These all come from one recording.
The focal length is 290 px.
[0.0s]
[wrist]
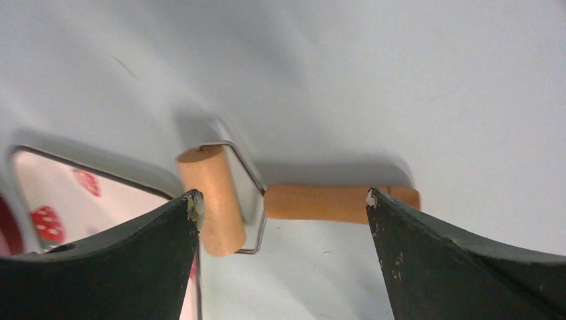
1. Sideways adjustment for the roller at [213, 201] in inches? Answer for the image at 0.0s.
left: 2.3
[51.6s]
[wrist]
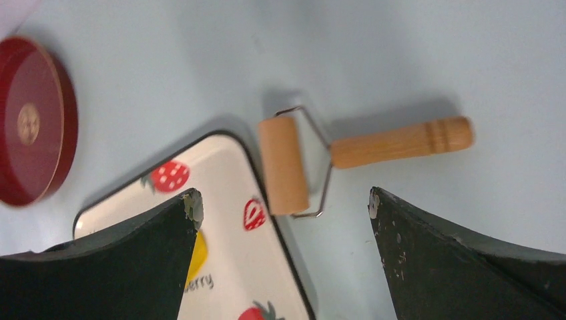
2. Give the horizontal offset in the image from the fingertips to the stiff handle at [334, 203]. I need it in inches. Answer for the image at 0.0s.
right: 1.4
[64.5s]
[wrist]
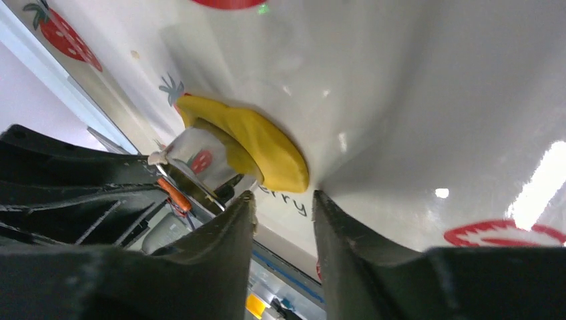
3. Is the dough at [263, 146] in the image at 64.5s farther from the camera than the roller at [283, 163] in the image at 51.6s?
No.
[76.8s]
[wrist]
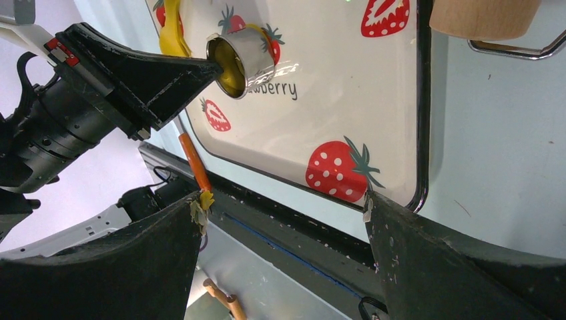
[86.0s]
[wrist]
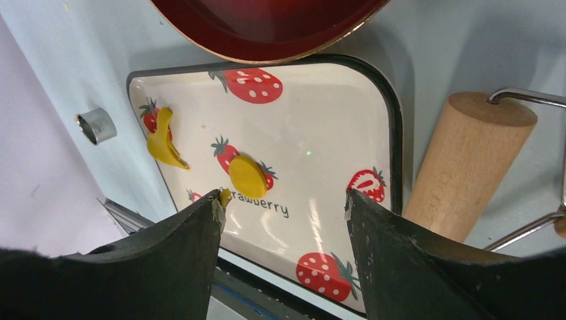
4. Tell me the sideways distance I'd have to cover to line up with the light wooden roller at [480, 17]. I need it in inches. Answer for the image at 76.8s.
right: 3.2
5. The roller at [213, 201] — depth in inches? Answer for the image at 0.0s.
9.3
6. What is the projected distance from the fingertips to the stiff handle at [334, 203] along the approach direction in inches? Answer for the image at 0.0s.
1.1
